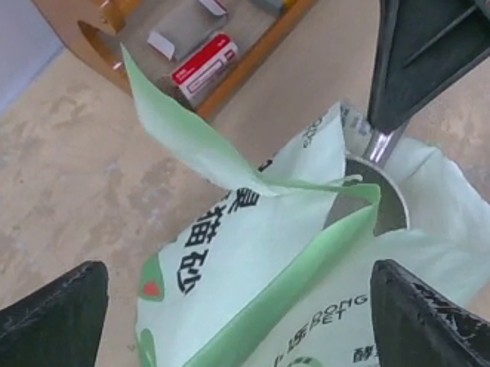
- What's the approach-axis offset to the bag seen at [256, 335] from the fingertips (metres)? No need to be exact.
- Close to 0.02 m.
